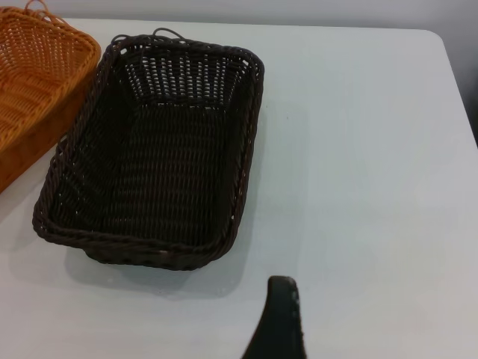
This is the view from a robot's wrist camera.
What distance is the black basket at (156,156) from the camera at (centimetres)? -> Approximately 59.6 centimetres.
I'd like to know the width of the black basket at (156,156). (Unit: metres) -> Approximately 0.210 metres.
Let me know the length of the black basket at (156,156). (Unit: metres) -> Approximately 0.297 metres.
